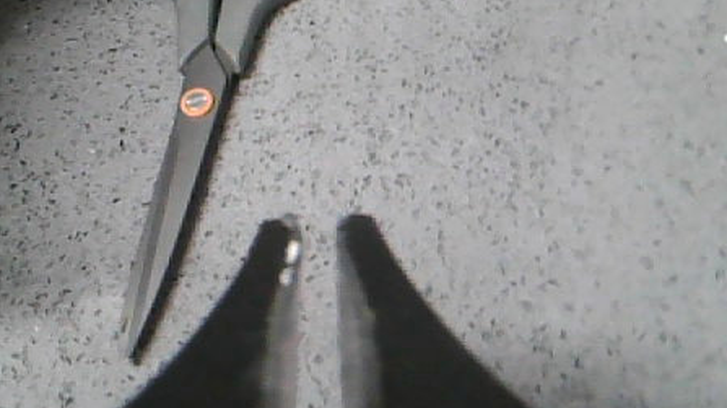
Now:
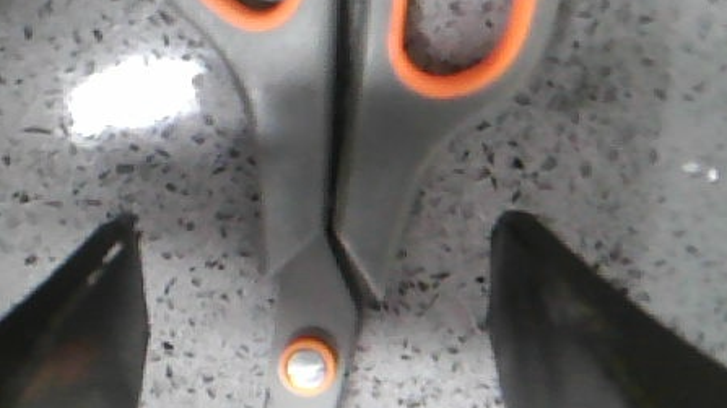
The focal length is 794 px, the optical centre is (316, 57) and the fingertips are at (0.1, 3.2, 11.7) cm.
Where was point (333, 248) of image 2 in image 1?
[213, 48]
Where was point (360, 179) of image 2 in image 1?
[226, 14]
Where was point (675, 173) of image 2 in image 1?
[390, 16]
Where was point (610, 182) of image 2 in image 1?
[359, 24]
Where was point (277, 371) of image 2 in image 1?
[180, 106]
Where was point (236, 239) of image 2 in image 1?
[167, 73]
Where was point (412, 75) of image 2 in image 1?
out of view
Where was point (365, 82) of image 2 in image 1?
out of view
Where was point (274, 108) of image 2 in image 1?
out of view
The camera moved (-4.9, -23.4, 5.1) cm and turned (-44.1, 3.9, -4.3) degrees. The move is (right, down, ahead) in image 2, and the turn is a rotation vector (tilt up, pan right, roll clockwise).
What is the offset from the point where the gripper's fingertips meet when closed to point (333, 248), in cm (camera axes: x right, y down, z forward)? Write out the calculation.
In image 1: (213, 48)
Lens distortion: small
Without the rotation = (213, 48) rotated by (44.1, -3.9, 4.3) degrees = (131, -753)
Parallax in y = -753 - 248 = -1001 px
Pixels from centre = -753 - 57 = -810 px
Depth = (focal length · move down - pixels from centre · move ahead) / parallax = (794 · (-23.4) - (-810) · 5.1) / (-1001) = (-18579.6 - (-4131)) / (-1001) = -14448.6 / (-1001) = 14.4 cm
Right of the camera = (x - centre x) · depth / focal length = (333 - 316) · 14.4 / 794 = 0.3 cm
Down from the camera = (y - centre y) · depth / focal length = (248 - 57) · 14.4 / 794 = 3.5 cm
From the fingertips = (right, down, depth) - fingertips = (0.3, 3.5, 14.4) - (0.1, 3.2, 11.7) = (0.2, 0.3, 2.7) cm
Between the fingers? no
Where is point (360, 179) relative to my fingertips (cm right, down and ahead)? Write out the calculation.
In image 1: (226, 14)
Lens distortion: small
Without the rotation = (226, 14) rotated by (44.1, -3.9, 4.3) degrees = (148, -823)
Parallax in y = -823 - 179 = -1002 px
Pixels from centre = -823 - 57 = -880 px
Depth = (focal length · move down - pixels from centre · move ahead) / parallax = (794 · (-23.4) - (-880) · 5.1) / (-1002) = (-18579.6 - (-4488)) / (-1002) = -14091.6 / (-1002) = 14.1 cm
Right of the camera = (x - centre x) · depth / focal length = (360 - 316) · 14.1 / 794 = 0.8 cm
Down from the camera = (y - centre y) · depth / focal length = (179 - 57) · 14.1 / 794 = 2.2 cm
From the fingertips = (right, down, depth) - fingertips = (0.8, 2.2, 14.1) - (0.1, 3.2, 11.7) = (0.7, -1.0, 2.4) cm
Between the fingers? no
